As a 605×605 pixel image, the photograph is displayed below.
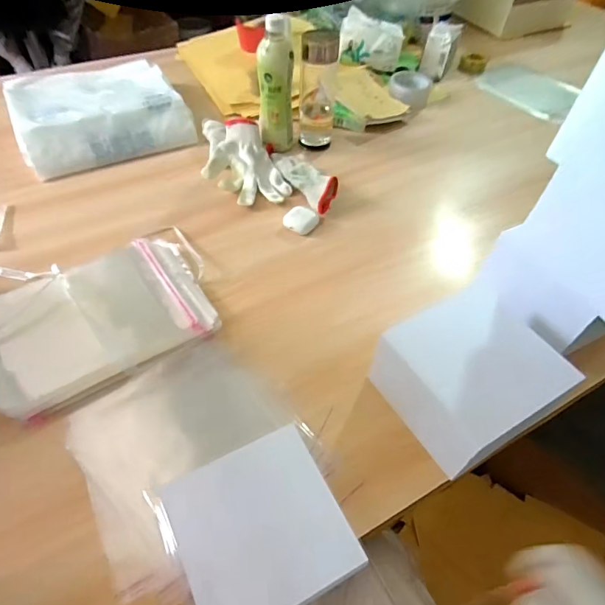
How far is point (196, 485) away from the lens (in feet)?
1.36

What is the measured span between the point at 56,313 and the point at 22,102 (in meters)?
0.52

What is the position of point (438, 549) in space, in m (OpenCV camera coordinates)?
(0.279, 0.507, 0.856)

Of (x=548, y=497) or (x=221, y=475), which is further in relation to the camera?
(x=548, y=497)

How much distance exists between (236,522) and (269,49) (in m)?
0.70

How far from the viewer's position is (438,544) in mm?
861

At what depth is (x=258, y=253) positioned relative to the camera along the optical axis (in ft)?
2.17

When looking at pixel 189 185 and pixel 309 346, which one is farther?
pixel 189 185

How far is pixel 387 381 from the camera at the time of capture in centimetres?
48.5

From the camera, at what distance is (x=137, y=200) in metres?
0.79

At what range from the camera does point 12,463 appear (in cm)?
47.6

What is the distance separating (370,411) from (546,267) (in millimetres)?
265

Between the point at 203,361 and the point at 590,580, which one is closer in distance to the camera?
the point at 590,580

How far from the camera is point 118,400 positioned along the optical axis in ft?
1.60

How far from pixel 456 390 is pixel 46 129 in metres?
0.80

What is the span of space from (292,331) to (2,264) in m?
0.45

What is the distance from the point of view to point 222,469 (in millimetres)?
425

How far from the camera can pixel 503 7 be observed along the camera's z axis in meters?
1.25

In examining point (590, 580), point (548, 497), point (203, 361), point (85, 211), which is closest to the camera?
point (590, 580)

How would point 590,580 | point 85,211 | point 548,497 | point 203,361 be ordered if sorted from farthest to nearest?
point 548,497, point 85,211, point 203,361, point 590,580

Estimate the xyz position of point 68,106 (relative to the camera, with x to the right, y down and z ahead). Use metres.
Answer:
(-0.435, -0.361, 0.814)

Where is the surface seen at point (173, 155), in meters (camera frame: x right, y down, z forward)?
(-0.249, -0.281, 0.840)

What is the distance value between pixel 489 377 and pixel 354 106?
698 mm
